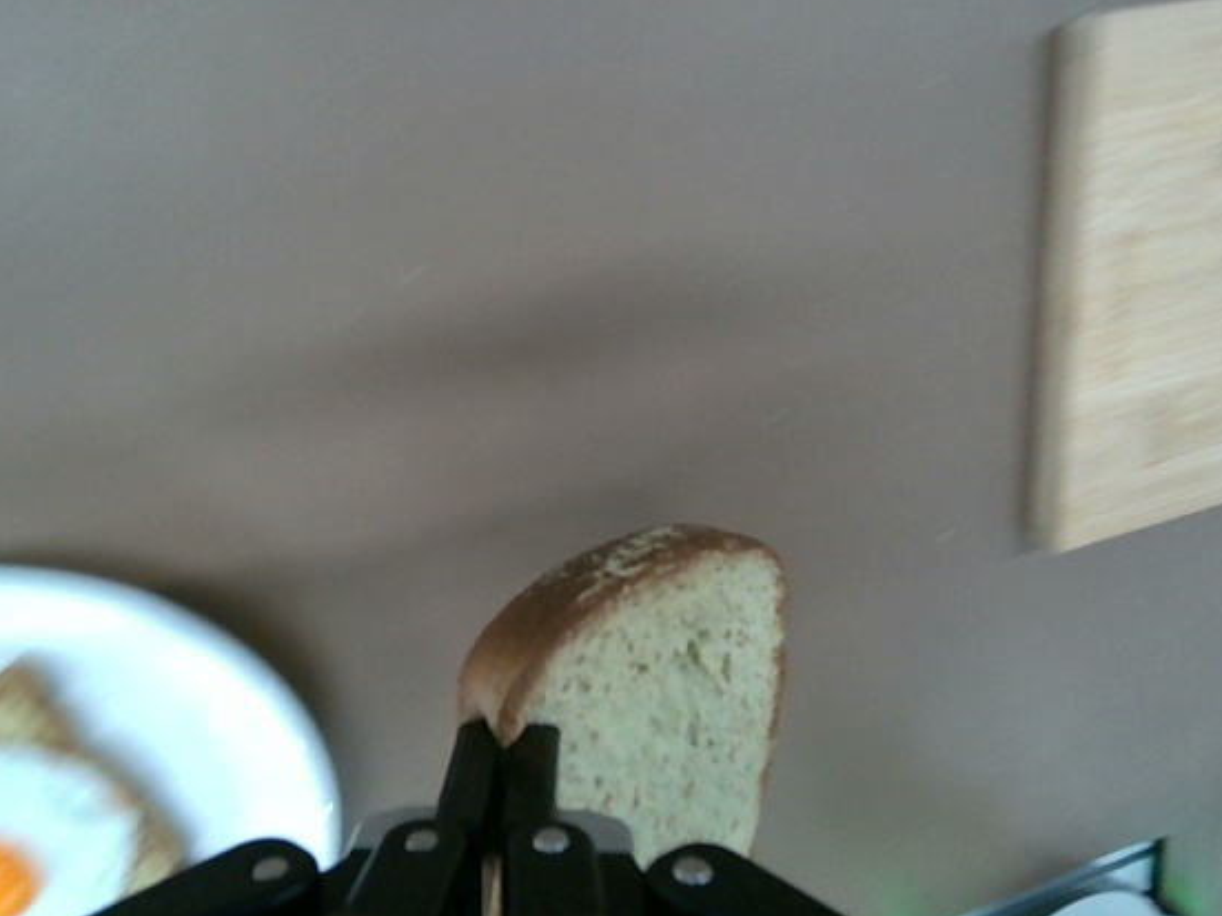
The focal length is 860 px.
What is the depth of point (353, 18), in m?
0.273
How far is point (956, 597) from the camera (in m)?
0.426
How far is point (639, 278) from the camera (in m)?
0.328
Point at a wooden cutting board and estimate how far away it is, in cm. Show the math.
Position in the image: (1156, 282)
Opposite edges: (1153, 7), (1153, 522)
Size in pixels = 522 − 7 = 515 px
Real size ≈ 23.9 cm
Depth = focal length × real size ÷ size in pixels = 860 × 23.9 ÷ 515 = 39.9 cm
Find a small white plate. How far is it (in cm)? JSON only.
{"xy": [167, 695], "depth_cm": 29.7}
